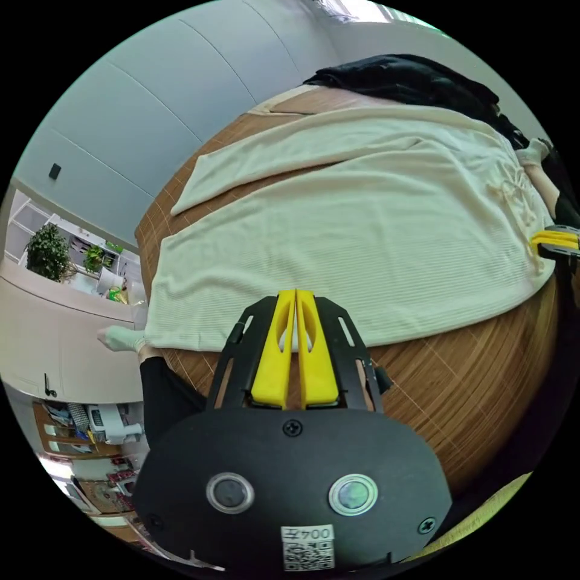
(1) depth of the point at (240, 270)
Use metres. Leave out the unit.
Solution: 0.328
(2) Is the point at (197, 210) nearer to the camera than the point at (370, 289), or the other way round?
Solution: point at (370, 289)
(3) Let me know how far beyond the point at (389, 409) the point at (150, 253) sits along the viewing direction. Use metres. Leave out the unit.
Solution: 0.311
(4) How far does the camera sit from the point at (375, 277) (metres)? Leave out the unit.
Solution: 0.240
